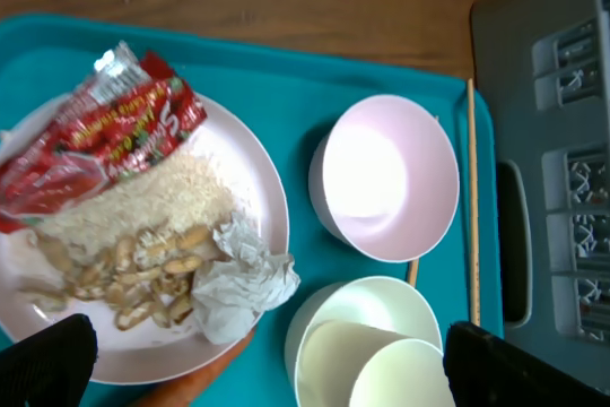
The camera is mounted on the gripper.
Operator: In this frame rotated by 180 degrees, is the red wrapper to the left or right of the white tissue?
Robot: Right.
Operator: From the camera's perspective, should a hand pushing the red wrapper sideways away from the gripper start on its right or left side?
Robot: Right.
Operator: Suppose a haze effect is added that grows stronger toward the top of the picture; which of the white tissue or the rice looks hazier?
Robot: The rice.
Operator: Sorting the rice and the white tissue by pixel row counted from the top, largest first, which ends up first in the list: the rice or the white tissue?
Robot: The white tissue.
